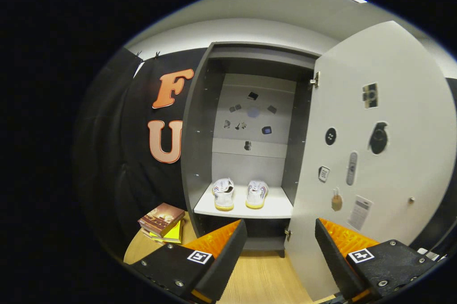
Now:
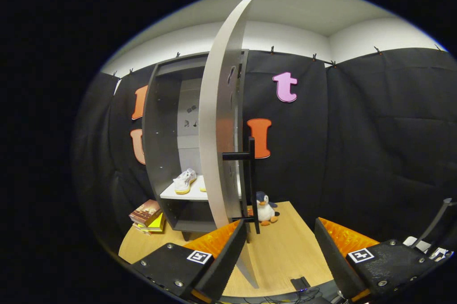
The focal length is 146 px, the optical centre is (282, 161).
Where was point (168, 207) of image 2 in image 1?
[199, 221]
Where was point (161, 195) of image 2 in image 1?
[196, 208]
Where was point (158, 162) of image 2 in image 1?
[194, 166]
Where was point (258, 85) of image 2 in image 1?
hidden
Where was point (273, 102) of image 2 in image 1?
hidden
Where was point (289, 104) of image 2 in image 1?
hidden
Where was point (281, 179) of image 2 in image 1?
hidden
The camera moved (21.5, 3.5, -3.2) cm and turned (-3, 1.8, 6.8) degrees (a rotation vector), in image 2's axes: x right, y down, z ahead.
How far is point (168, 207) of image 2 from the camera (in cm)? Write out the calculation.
Match in image 1: (199, 221)
Lens distortion: too large to triangulate
Estimated depth ≈ 47.6 cm
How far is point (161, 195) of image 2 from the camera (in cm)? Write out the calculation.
Match in image 1: (196, 208)
Lens distortion: too large to triangulate
Estimated depth ≈ 42.7 cm
